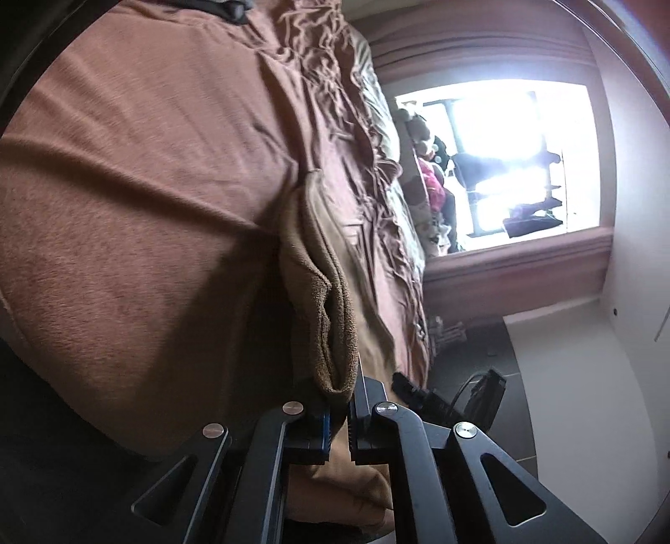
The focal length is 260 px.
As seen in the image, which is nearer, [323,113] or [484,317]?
[323,113]

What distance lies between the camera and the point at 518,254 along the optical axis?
1502mm

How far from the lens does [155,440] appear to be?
0.094 meters

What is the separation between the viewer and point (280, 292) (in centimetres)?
22.6

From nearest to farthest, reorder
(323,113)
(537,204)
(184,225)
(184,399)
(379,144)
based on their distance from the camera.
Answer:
(184,399) < (184,225) < (323,113) < (379,144) < (537,204)

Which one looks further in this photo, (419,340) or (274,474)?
(419,340)

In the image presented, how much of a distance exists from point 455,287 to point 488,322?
51.4 cm

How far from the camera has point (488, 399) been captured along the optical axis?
267 mm

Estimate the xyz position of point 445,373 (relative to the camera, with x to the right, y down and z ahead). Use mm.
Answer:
(850, 664, 1809)

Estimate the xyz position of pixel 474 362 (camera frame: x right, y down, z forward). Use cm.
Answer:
(109.0, 58.2, 176.6)

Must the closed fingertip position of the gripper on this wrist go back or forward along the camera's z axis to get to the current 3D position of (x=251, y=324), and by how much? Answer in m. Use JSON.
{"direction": "forward", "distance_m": 0.054}

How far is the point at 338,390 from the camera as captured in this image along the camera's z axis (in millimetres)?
90

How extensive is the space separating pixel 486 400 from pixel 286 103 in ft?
1.603

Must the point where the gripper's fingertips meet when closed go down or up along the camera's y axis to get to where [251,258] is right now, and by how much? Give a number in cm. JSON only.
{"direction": "up", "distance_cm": 5.9}

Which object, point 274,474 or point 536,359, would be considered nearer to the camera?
point 274,474

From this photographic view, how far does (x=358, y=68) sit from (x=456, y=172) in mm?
1524

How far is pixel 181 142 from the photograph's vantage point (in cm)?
14.0

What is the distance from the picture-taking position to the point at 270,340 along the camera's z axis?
0.200 m

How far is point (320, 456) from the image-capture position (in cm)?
6.7

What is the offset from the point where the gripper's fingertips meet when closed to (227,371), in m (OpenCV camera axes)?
(-0.072, 0.020, 0.024)

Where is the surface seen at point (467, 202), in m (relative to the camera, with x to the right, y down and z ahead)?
(1.233, -0.815, 2.095)

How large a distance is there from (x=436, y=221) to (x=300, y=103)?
1.658 metres

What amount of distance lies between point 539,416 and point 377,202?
70.17 inches

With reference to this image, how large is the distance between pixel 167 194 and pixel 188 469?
147mm

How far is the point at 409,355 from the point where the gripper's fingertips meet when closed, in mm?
766

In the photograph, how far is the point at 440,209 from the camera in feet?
5.911

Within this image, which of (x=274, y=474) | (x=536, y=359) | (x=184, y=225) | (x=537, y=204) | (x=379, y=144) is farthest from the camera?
(x=537, y=204)
